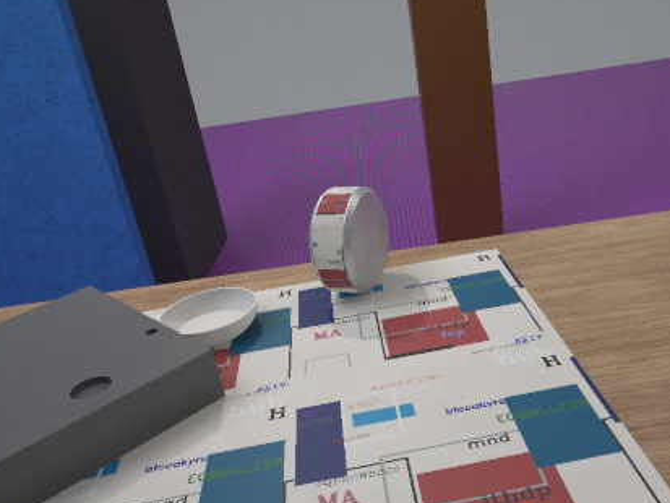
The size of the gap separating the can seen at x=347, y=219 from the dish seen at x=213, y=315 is 1.9 in.
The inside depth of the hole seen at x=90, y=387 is 0.2 in.
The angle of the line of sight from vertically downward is 68°.
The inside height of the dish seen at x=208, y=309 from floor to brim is 0.6 in.
